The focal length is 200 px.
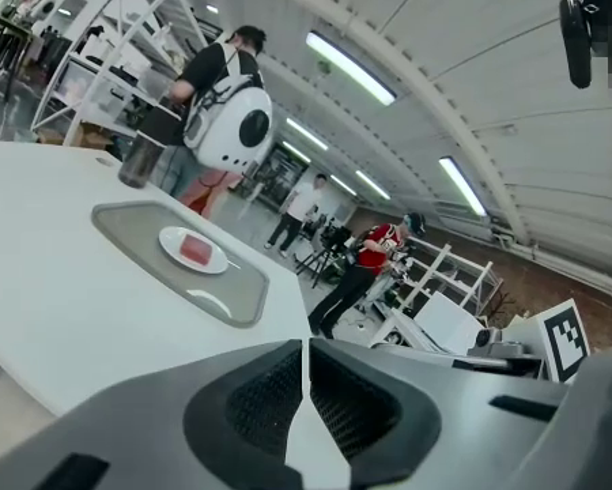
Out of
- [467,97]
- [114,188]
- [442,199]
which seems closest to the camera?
[114,188]

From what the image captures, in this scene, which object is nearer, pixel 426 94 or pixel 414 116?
pixel 426 94

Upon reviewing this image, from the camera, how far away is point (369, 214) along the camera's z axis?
4.950 meters

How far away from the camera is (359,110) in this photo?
3.064 m

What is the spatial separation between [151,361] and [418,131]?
3509 mm

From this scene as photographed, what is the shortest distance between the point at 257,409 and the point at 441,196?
189.05 inches

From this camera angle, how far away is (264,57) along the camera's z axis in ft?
9.524

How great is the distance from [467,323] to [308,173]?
4.444 m

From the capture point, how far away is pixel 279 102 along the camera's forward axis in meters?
4.204

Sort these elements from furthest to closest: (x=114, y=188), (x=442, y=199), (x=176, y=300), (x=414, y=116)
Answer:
(x=442, y=199) > (x=414, y=116) > (x=114, y=188) > (x=176, y=300)

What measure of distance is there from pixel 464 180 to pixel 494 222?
1.413 meters

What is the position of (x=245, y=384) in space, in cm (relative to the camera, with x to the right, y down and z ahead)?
(-2.3, 5.4, 6.9)

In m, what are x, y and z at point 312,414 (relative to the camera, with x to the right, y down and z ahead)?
(0.008, 0.230, 0.236)

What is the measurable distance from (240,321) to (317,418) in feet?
0.602

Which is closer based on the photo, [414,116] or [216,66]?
[216,66]

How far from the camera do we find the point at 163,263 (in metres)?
0.308

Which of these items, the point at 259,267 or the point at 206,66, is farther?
the point at 206,66

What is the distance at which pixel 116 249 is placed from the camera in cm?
25.3

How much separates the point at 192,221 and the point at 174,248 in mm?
191

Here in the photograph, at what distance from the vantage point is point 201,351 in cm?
22.5

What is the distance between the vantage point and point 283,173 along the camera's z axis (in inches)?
184.08

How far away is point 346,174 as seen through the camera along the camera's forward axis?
4706mm

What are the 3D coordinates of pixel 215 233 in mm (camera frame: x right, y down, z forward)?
(-263, -32, 571)
